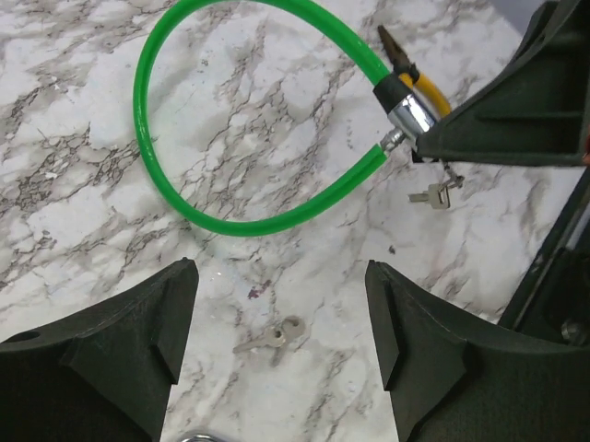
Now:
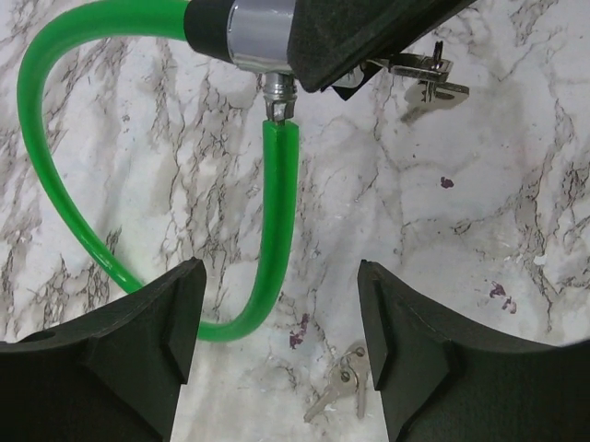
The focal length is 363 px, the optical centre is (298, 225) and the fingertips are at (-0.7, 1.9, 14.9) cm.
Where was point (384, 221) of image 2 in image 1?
[347, 251]
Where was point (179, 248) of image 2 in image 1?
[199, 182]
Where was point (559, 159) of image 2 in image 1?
[451, 273]
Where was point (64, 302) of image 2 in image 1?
[71, 162]
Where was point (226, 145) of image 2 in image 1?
[271, 135]
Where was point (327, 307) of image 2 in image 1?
[286, 283]
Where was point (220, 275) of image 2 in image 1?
[223, 219]
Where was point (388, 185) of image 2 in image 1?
[360, 230]
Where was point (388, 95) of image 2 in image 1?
[385, 177]
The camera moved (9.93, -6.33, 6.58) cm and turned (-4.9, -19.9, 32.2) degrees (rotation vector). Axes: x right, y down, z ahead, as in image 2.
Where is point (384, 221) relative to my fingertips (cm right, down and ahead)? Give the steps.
In image 1: (347, 251)
Lens distortion: small
With the camera's turn undone = (347, 251) rotated by (4.9, 19.9, -32.2) degrees = (479, 151)
Parallax in x = 479 - 384 = 95 px
Pixels from centre = 479 - 298 = 181 px
Depth = (focal length * move right - pixels from centre * move ahead) / parallax = (363 * 9.93 - 181 * 6.58) / 95 = (3604.59 - 1190.98) / 95 = 2413.61 / 95 = 25.4 cm
Right of the camera = (x - centre x) * depth / focal length = (384 - 298) * 25.4 / 363 = 6.0 cm
Down from the camera = (y - centre y) * depth / focal length = (221 - 225) * 25.4 / 363 = -0.3 cm
From the fingertips = (right, down, depth) - fingertips = (6.0, -0.3, 25.4) - (-0.7, 1.9, 14.9) = (6.7, -2.2, 10.5) cm
Would the fingertips close on that exact spot? no
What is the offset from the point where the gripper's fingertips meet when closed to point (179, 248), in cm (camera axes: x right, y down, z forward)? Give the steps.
In image 1: (199, 182)
Lens distortion: small
With the camera's turn undone = (199, 182) rotated by (4.9, 19.9, -32.2) degrees = (305, 178)
Parallax in x = 305 - 179 = 126 px
Pixels from centre = 305 - 298 = 7 px
Depth = (focal length * move right - pixels from centre * move ahead) / parallax = (363 * 9.93 - 7 * 6.58) / 126 = (3604.59 - 46.06) / 126 = 3558.53 / 126 = 28.2 cm
Right of the camera = (x - centre x) * depth / focal length = (179 - 298) * 28.2 / 363 = -9.2 cm
Down from the camera = (y - centre y) * depth / focal length = (248 - 225) * 28.2 / 363 = 1.8 cm
From the fingertips = (right, down, depth) - fingertips = (-9.2, 1.8, 28.2) - (-0.7, 1.9, 14.9) = (-8.5, -0.1, 13.3) cm
Would the fingertips close on that exact spot? no
